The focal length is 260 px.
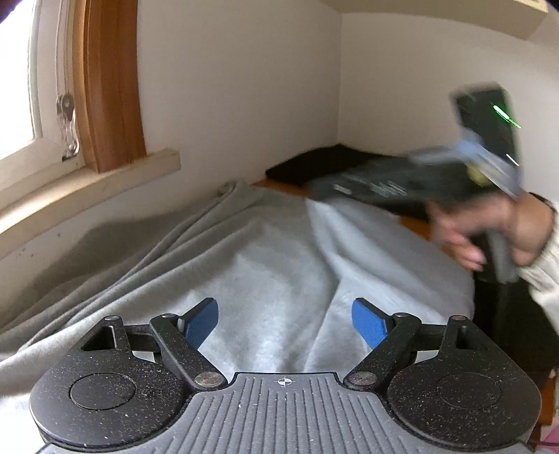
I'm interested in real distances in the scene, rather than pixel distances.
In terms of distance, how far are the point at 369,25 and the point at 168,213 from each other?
0.693m

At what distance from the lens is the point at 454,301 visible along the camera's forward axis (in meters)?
0.229

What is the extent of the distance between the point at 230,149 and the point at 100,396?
17.40 inches

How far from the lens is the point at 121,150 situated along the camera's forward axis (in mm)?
277

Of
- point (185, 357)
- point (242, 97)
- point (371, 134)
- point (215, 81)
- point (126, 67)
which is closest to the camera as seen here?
point (185, 357)

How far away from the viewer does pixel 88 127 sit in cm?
23.5

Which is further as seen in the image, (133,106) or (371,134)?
(371,134)

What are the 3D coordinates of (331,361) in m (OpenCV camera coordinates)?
(0.037, 0.098, 0.185)

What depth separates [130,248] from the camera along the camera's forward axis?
299 millimetres

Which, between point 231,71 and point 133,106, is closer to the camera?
point 133,106

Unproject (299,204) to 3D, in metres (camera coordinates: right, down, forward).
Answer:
(0.025, -0.053, 0.416)

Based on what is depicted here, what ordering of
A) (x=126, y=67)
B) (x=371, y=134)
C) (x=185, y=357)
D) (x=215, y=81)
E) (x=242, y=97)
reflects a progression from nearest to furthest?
1. (x=185, y=357)
2. (x=126, y=67)
3. (x=215, y=81)
4. (x=242, y=97)
5. (x=371, y=134)

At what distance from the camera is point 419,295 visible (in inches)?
9.23

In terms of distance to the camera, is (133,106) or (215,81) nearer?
(133,106)

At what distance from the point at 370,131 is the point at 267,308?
625 millimetres

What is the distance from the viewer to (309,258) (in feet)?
0.968

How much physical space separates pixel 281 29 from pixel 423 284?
0.517m

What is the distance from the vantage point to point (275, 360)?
0.614 ft

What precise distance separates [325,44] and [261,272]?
589 millimetres

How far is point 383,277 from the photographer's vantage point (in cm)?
25.7

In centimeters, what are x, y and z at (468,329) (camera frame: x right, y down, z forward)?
(6.9, 3.5, 7.4)

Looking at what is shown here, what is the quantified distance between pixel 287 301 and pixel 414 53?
67.8cm

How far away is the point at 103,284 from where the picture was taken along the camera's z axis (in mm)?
230
